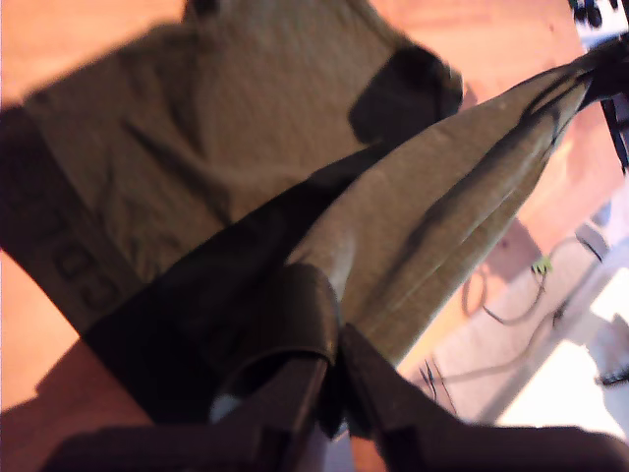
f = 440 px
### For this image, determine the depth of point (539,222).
Its depth is about 17.3 in.

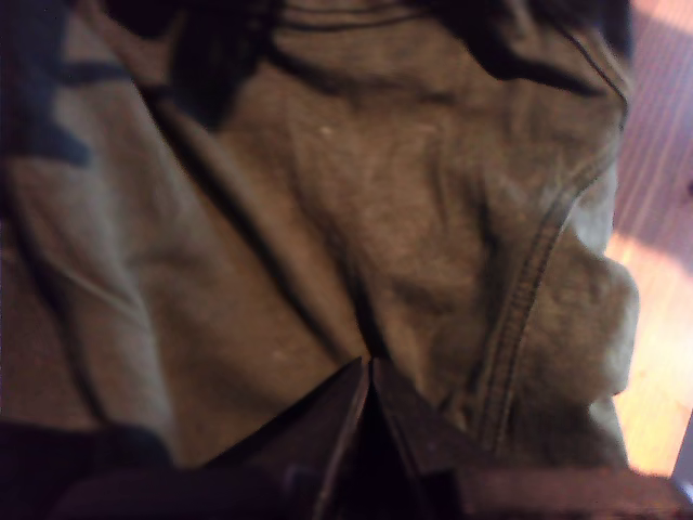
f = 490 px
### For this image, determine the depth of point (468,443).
Its depth is about 3.4 in.

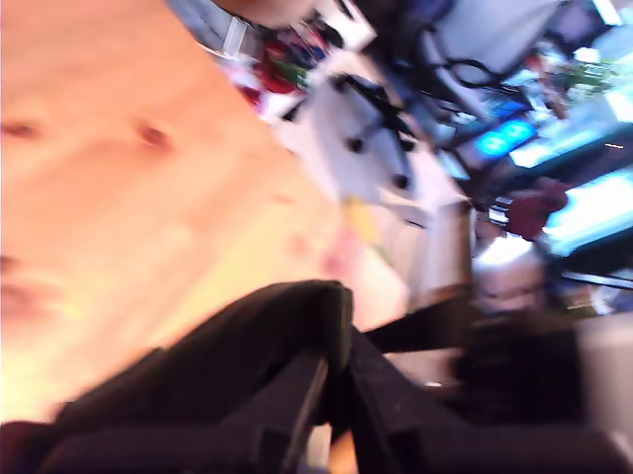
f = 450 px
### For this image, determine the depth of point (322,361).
Its depth is about 4.2 in.

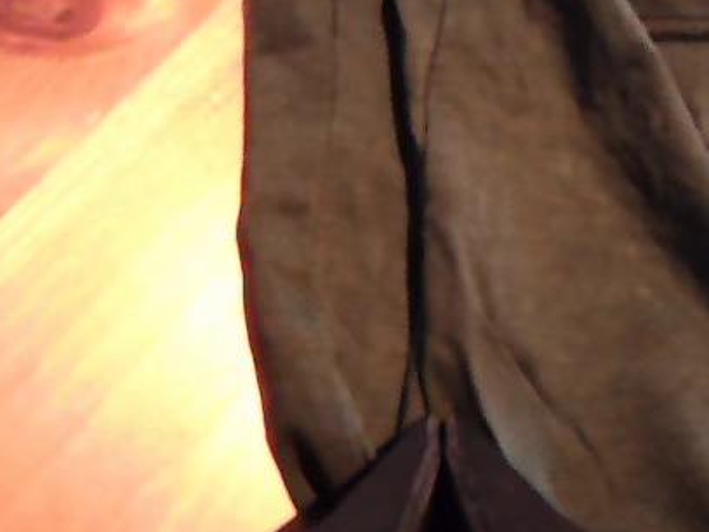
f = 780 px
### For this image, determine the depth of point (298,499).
Its depth is about 4.9 in.

